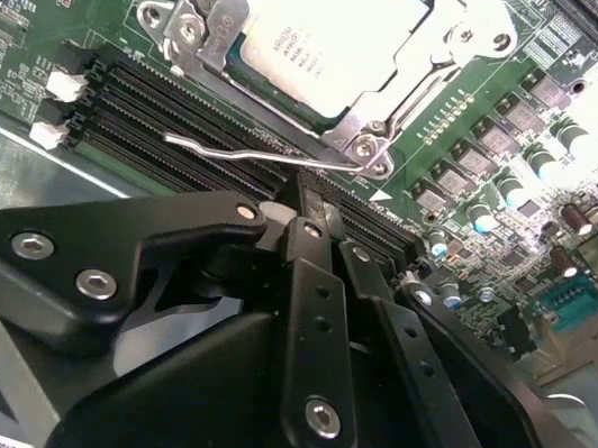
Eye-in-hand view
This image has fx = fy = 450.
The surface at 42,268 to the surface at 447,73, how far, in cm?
12.9cm

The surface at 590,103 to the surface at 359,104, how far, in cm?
7.9cm

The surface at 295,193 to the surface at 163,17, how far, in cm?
7.0cm

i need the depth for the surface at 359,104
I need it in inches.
5.8in

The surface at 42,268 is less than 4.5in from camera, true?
yes

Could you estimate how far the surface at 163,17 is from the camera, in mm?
139mm

